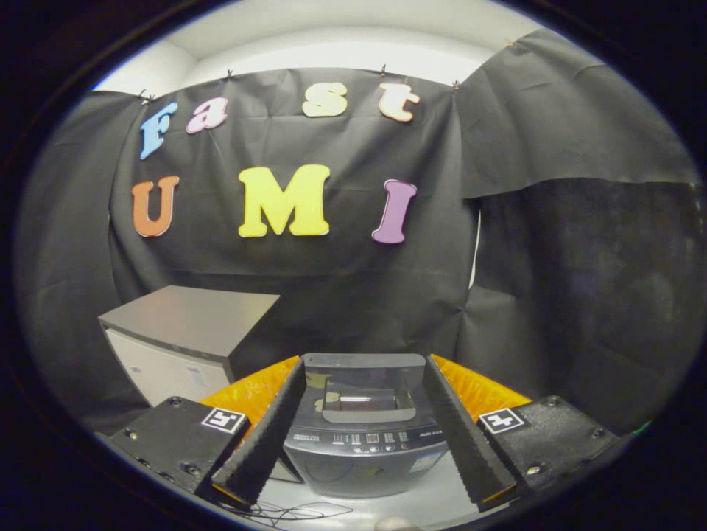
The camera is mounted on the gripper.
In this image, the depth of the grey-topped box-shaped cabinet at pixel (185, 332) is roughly 12.7 inches.
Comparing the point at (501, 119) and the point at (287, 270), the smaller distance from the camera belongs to the point at (501, 119).
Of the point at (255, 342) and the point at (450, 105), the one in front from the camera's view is the point at (255, 342).
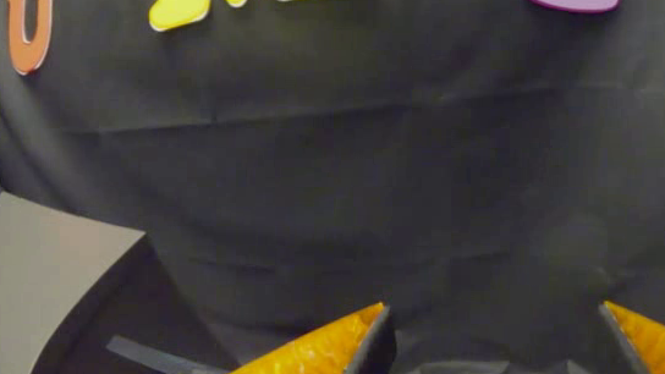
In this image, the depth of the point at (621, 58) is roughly 15.4 inches.
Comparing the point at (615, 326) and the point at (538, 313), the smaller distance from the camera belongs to the point at (615, 326).
